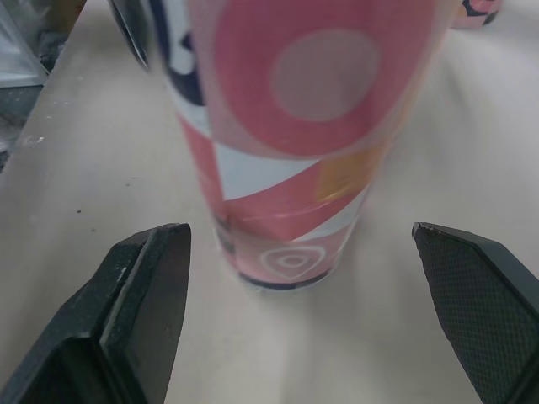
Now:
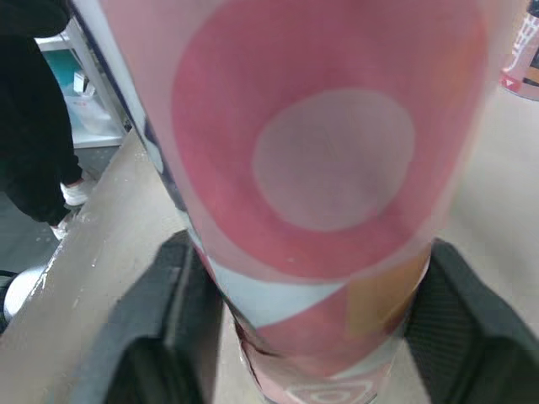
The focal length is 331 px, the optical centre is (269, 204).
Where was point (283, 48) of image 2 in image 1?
out of view
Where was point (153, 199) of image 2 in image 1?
[100, 121]
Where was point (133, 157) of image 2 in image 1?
[70, 81]
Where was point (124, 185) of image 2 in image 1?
[65, 108]
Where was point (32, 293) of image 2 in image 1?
out of view
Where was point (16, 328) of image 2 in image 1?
out of view
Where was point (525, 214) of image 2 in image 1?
[435, 122]
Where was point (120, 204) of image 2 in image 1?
[64, 127]
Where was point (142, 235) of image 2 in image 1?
[94, 154]
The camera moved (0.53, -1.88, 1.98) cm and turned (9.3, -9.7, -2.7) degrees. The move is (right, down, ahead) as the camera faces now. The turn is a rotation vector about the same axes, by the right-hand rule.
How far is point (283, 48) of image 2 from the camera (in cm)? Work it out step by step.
In image 1: out of view, so can't triangulate
Depth: about 4.0 cm
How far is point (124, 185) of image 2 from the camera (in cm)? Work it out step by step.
In image 1: (65, 108)
Lens distortion: small
Without the rotation = (65, 108) rotated by (-9.3, 9.7, 2.7) degrees = (144, 162)
Disparity in y = 162 - 185 = -23 px
Pixels from centre = 162 - 204 = -42 px
Depth = (focal length * move down - pixels from centre * move ahead) / disparity = (331 * (-1.88) - (-42) * 1.98) / (-23) = (-622.28 - (-83.16)) / (-23) = -539.12 / (-23) = 23.4 cm
